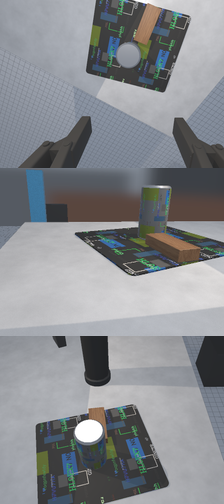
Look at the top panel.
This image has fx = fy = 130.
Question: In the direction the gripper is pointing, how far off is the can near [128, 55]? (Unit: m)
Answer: I'd say 0.235 metres.

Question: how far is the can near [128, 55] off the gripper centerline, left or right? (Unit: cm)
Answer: It comes to 1.1 centimetres left.

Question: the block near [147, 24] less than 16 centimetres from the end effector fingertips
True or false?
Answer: false

